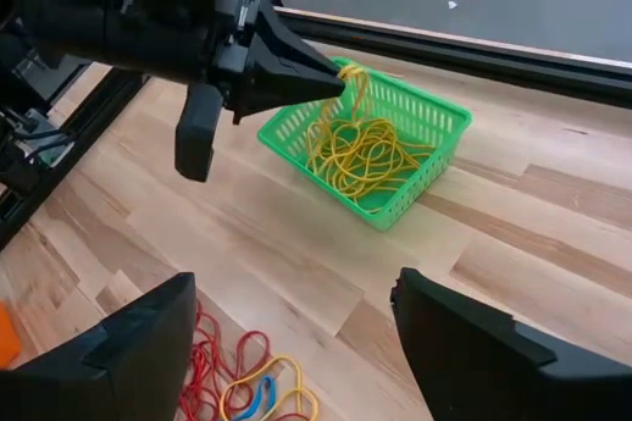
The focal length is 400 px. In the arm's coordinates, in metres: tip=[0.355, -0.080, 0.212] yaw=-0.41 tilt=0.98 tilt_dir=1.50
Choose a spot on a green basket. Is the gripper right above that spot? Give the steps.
Green basket: pixel (431, 121)
Going straight down, the gripper lands at: (413, 391)
Gap right in the picture ≈ 0.057 m
Gap up in the picture ≈ 0.202 m
Picture right, in the arm's axes = (cos(yaw), sin(yaw)) = (cos(-0.41), sin(-0.41)) = (0.917, -0.399)
Picture up, in the arm's axes = (-sin(yaw), cos(yaw)) = (0.399, 0.917)
Move = gap right * picture right + gap up * picture up = 0.057 * (0.917, -0.399) + 0.202 * (0.399, 0.917) = (0.133, 0.162) m
Goal = tip + move = (0.355, -0.080) + (0.133, 0.162) = (0.488, 0.082) m
Length of the move = sqrt(0.133^2 + 0.162^2) = 0.210 m
Lined up (within 0.02 m)? 0.210 >= 0.02, so no
